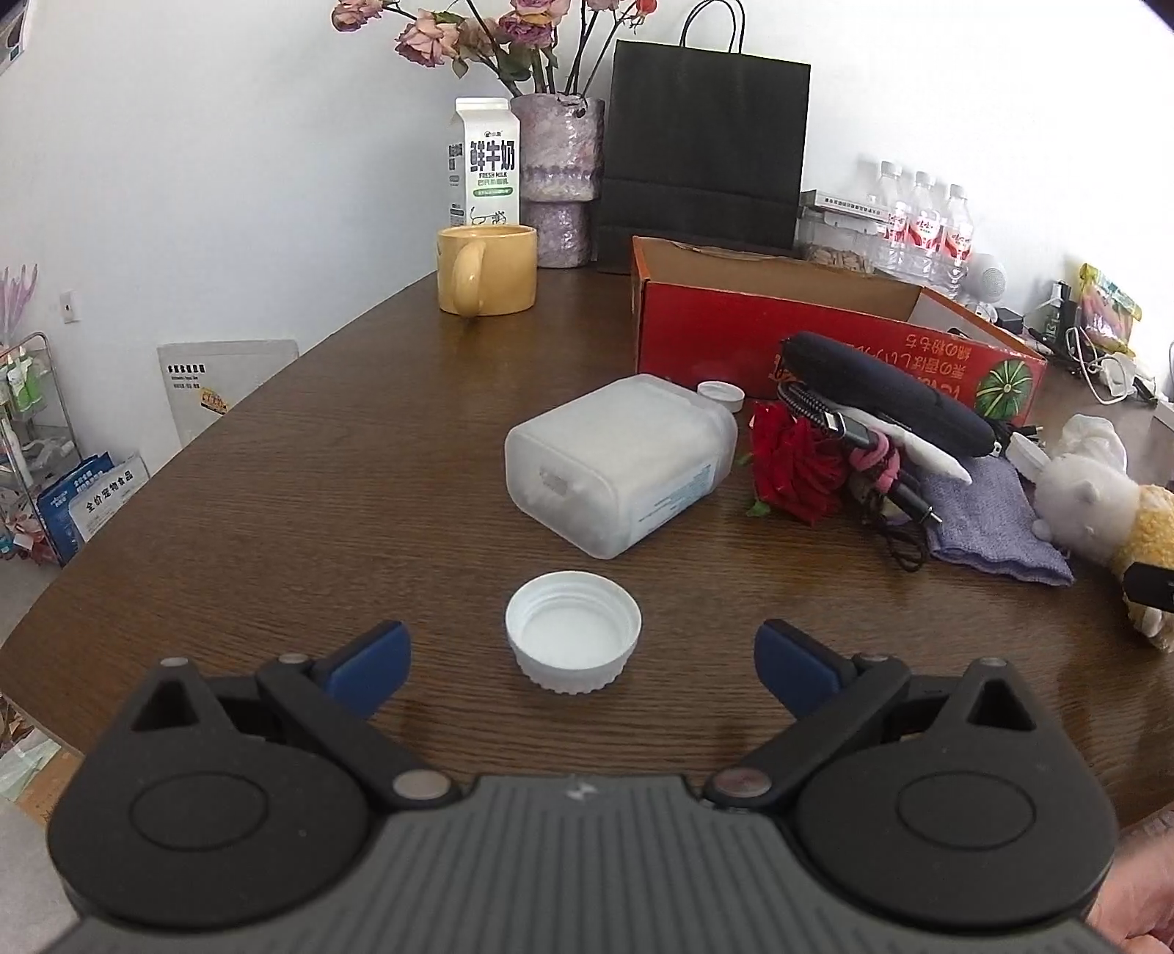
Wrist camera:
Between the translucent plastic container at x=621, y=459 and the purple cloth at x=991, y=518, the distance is 0.199 metres.
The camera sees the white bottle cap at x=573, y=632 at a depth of 0.164 metres.
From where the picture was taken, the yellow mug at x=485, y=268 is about 0.446 metres away.
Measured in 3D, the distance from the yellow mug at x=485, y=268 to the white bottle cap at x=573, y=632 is 0.378 metres.
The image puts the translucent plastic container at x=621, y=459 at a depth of 0.202 metres.
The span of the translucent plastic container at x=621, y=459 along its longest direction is 0.093 metres.
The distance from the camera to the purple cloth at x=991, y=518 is 0.225 metres.
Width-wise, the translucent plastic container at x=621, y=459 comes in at 0.064 metres.
